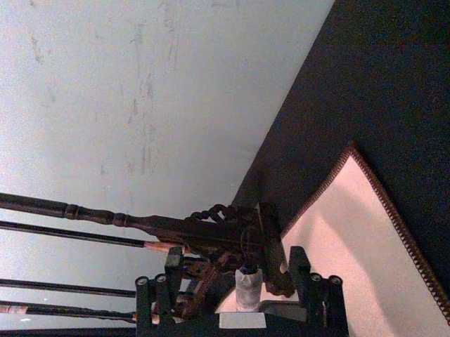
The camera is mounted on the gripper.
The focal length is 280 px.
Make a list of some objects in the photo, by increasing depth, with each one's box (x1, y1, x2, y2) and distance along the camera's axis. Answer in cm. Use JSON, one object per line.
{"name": "small white bottle", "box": [235, 262, 262, 312], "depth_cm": 14.8}
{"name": "white felt mat", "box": [282, 157, 450, 337], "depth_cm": 19.6}

